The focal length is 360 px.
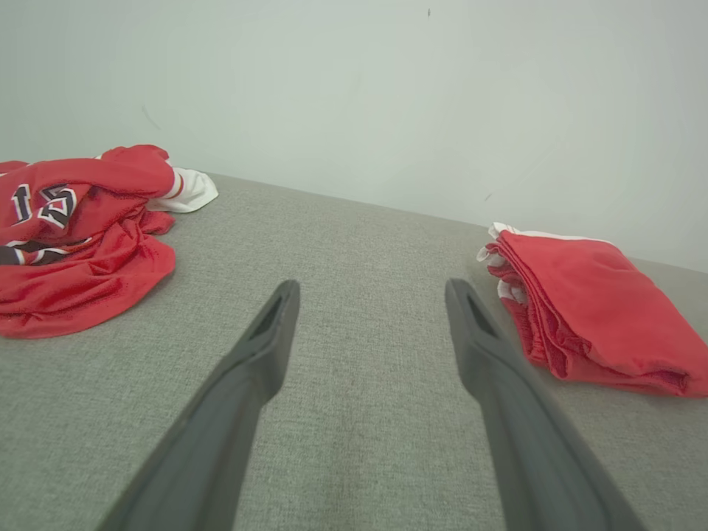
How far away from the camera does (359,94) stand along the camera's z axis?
0.574 meters

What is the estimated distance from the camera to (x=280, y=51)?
1.806ft

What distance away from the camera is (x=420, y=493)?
17.2 centimetres

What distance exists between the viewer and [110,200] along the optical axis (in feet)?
0.942

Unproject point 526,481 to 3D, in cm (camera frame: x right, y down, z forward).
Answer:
(2.9, 3.6, 5.6)

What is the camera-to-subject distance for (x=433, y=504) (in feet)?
0.555

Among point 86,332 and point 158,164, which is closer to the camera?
point 86,332

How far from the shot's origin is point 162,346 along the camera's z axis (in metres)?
0.216

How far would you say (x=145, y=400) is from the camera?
0.620 feet

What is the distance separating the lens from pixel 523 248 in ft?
0.954

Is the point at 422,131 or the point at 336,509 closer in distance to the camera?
the point at 336,509

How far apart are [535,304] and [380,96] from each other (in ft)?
1.465

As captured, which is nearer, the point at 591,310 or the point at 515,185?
the point at 591,310

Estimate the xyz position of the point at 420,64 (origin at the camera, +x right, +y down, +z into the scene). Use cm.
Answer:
(10.3, -30.8, 55.2)

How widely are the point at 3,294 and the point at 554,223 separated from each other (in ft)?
2.465

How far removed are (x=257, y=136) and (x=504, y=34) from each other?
16.30 inches

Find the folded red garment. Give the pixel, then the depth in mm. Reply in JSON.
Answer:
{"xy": [597, 302], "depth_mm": 252}

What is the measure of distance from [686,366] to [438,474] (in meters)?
0.197
